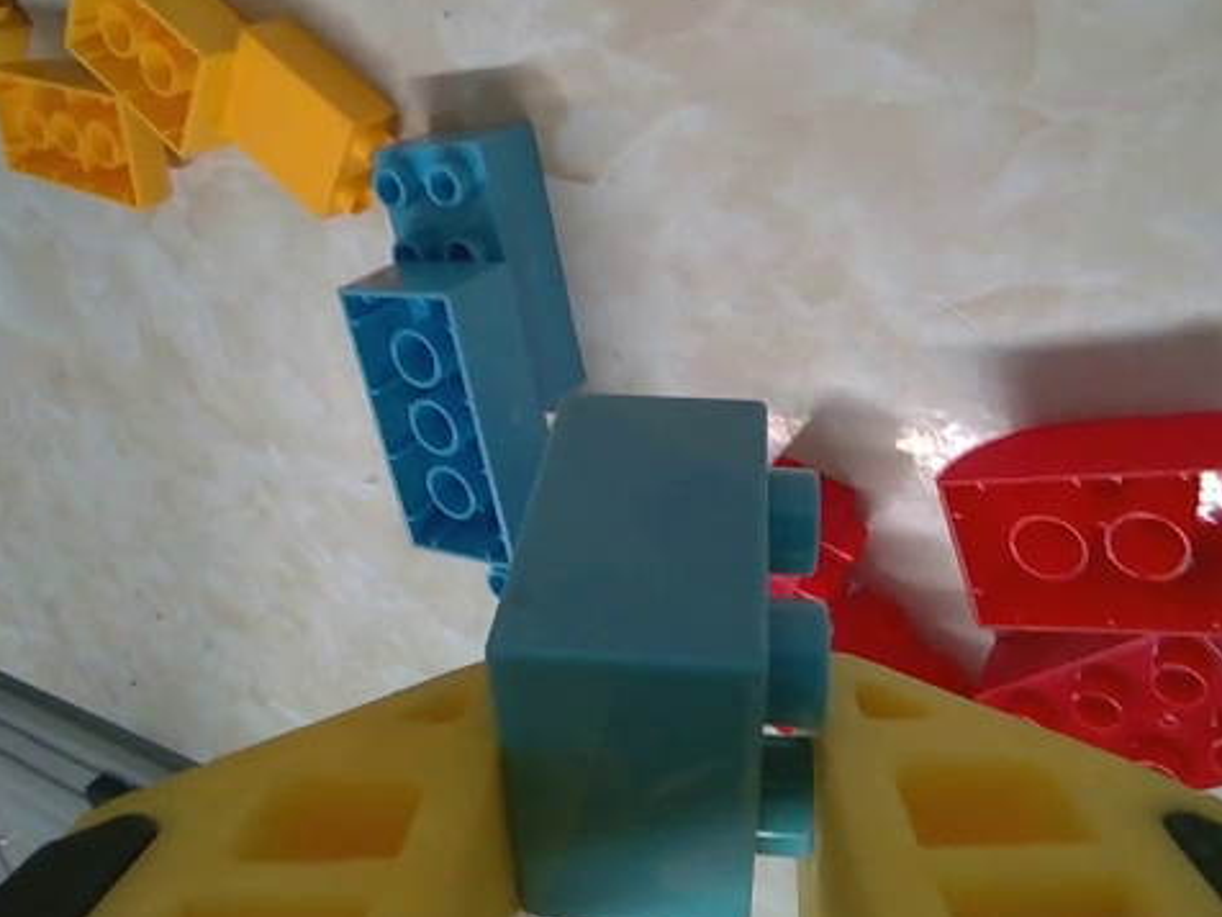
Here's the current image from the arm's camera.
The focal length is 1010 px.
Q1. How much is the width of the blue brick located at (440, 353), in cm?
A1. It's about 3.6 centimeters across.

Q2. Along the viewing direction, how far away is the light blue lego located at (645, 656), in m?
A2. Maybe 0.068 meters.

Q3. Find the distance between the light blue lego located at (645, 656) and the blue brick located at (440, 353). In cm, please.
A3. approx 14.5 centimeters

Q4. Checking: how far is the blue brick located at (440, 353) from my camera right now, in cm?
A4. 20.5 centimeters.

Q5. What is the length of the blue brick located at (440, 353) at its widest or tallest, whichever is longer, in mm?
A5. I'd put the blue brick located at (440, 353) at 68 millimeters.

